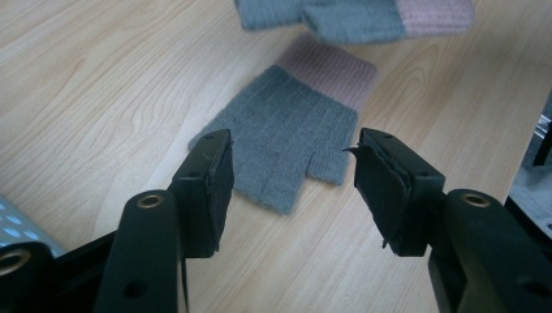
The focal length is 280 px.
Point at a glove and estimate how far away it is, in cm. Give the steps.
Pixel: (290, 118)
Edges: (255, 80), (344, 168)
Size in pixels = √((344 − 255)² + (168 − 80)²) = 125 px
Actual size ≈ 10.3 cm
Distance from the camera = focal length × actual size / size in pixels = 280 × 10.3 / 125 = 23.1 cm
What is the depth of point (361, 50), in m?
0.274
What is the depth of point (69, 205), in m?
0.196
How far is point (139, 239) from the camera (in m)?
0.062
